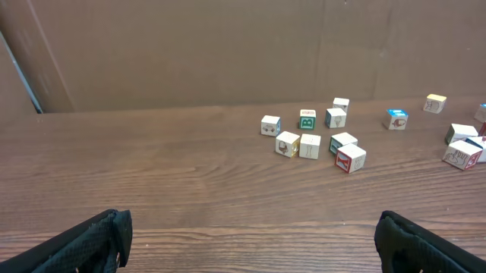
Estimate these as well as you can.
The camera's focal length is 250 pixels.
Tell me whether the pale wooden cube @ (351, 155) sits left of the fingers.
No
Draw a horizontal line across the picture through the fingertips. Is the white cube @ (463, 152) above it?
Yes
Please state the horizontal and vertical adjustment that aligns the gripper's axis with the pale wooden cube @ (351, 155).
Right 15.9 cm and down 11.0 cm
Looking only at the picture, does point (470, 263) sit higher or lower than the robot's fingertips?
Lower
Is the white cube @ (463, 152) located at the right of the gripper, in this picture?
Yes
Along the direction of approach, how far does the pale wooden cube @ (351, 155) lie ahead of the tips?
24.1 cm
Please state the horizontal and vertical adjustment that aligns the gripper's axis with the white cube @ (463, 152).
Right 31.9 cm and down 10.4 cm
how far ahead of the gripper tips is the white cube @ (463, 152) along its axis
23.8 cm
